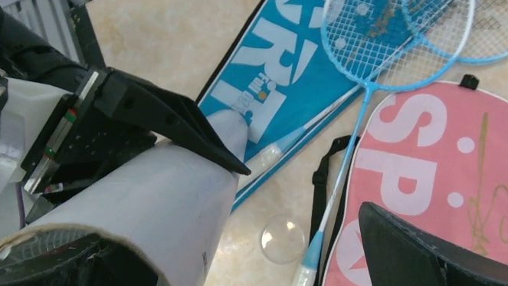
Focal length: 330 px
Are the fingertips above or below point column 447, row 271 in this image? above
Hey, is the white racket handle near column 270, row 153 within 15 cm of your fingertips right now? nope
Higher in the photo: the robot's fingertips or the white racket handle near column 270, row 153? the white racket handle near column 270, row 153
